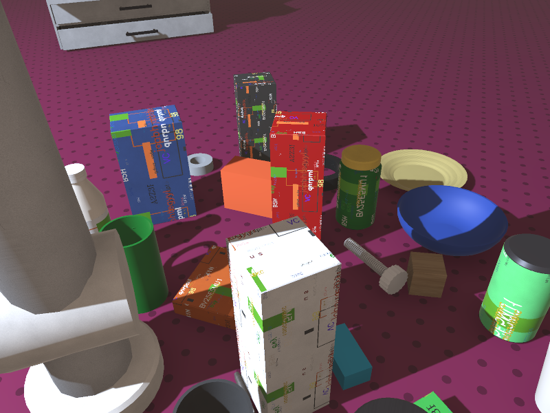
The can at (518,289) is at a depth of 0.474m.
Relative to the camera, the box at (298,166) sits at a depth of 0.555m.
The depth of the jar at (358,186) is 0.651m.
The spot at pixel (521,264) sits 0.460m from the camera.
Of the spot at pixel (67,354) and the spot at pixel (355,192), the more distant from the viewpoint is the spot at pixel (355,192).
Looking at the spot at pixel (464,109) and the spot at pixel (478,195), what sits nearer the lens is the spot at pixel (478,195).
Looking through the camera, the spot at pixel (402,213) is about 0.694m away.
